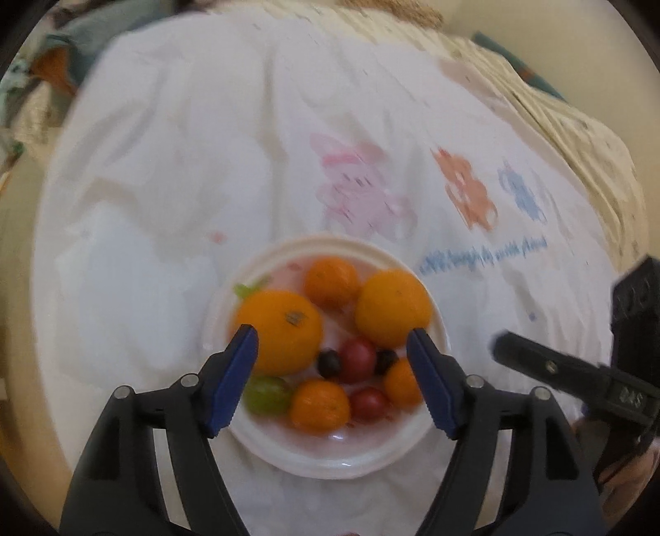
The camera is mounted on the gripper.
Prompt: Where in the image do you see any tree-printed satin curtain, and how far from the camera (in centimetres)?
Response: can't see any tree-printed satin curtain

Prompt: Estimate the distance that separates pixel column 521, row 201 and the green grape seen at column 265, row 394. Use centimetres. Digits only.
Response: 45.4

Prompt: Find a white plate. Give the pixel, then the depth in centimetres.
Response: column 331, row 461, 14.1 cm

Prompt: Pixel column 230, row 199 or pixel column 419, row 434: which one is farther away from the camera?
Response: pixel column 230, row 199

Prompt: Give a pixel on a big orange, and its distance along the optical axis in centimetres.
Response: column 279, row 325, 14.7 cm

